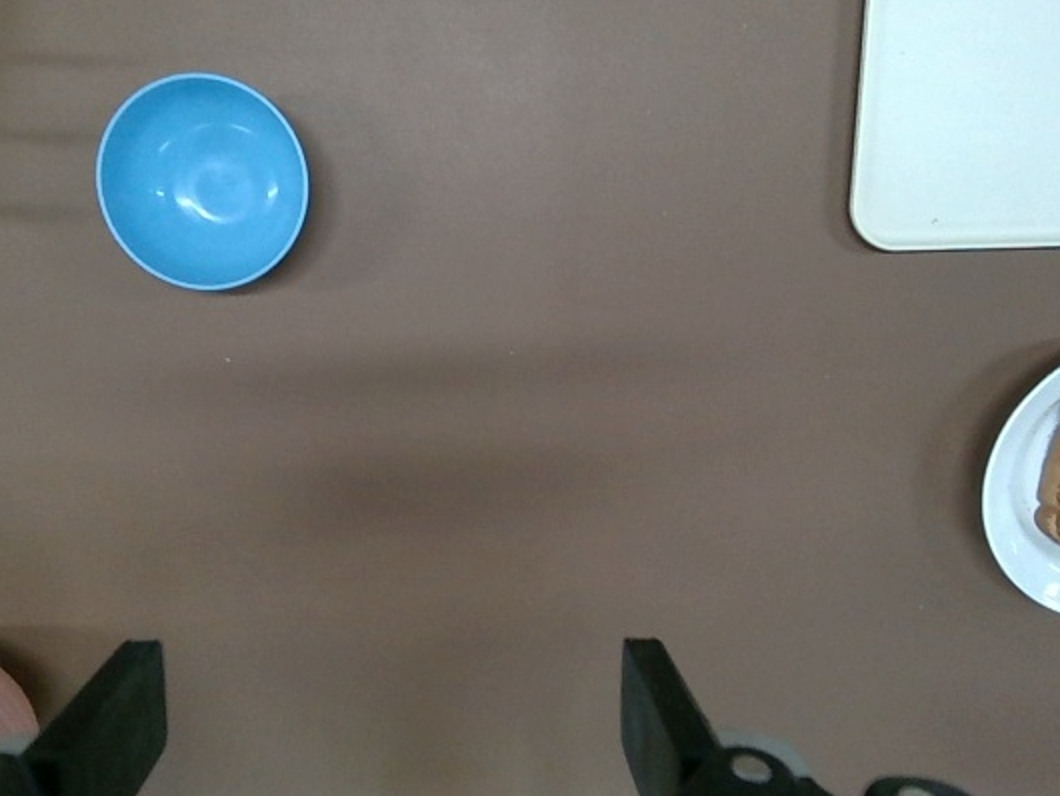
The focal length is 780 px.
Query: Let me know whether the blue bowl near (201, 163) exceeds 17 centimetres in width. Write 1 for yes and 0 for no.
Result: 0
